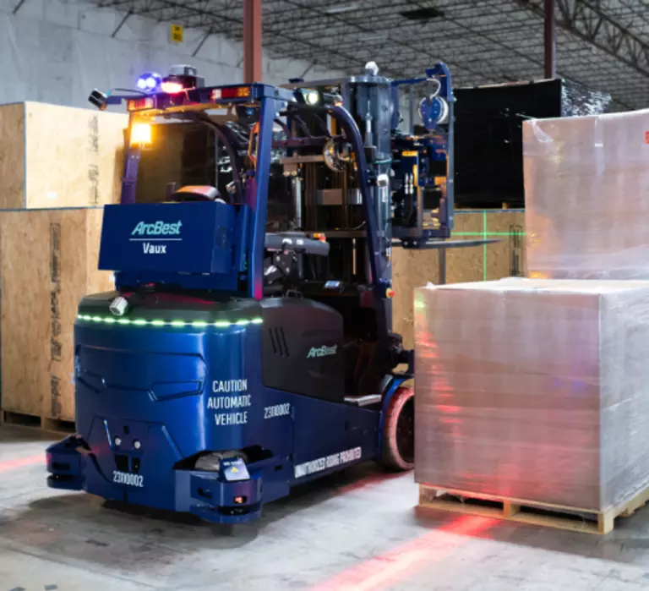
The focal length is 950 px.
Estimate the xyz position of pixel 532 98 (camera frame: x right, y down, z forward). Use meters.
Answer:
(1.93, -1.83, 8.78)

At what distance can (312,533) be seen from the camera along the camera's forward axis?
5227 mm

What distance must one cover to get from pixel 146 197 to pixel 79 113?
152 cm

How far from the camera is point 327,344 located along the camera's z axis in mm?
5773

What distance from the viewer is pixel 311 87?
6488mm

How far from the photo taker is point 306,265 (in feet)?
21.9

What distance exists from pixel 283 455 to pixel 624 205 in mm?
2720

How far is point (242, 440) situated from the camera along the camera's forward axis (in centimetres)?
505

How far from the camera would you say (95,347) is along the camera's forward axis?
5.41m

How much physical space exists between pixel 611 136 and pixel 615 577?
2.90 meters

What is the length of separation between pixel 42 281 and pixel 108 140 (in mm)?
1832

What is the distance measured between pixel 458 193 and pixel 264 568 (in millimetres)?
5307

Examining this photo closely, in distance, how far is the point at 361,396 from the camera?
6301 millimetres

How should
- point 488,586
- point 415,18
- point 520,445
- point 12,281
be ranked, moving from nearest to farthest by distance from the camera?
1. point 488,586
2. point 520,445
3. point 12,281
4. point 415,18

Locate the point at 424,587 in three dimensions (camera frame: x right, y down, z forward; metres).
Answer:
(0.46, 1.35, 4.38)

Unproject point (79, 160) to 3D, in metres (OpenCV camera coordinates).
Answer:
(-2.36, -1.30, 9.08)

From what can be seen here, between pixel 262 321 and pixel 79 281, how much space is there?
3.30 meters

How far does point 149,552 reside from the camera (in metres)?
4.94

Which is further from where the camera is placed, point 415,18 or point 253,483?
point 415,18

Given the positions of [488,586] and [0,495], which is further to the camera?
[0,495]

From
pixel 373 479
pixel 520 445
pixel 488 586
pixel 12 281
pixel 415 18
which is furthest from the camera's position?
pixel 415 18

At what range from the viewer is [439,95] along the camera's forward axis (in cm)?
643

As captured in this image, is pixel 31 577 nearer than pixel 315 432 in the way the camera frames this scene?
Yes
